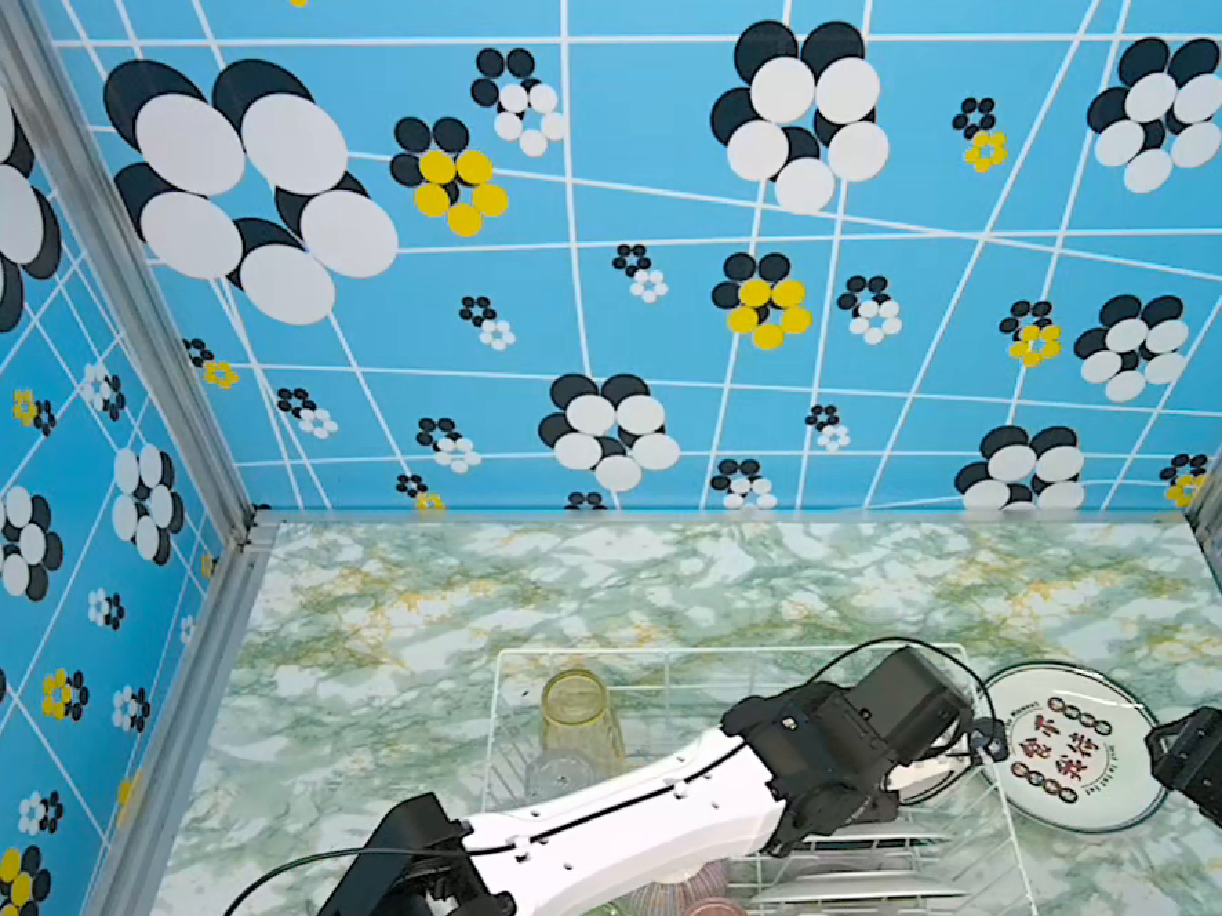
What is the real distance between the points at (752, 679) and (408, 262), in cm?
54.6
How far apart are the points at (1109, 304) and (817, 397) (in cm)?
31.2
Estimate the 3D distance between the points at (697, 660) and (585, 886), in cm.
59.9
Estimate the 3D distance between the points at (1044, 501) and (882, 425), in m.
0.243
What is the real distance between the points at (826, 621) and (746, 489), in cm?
20.8
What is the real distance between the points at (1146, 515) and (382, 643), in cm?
91.5
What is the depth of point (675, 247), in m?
1.005
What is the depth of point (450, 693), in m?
1.069
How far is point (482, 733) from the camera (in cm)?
103.2
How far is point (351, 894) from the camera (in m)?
0.507
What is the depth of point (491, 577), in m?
1.174
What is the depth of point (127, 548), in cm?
105.5
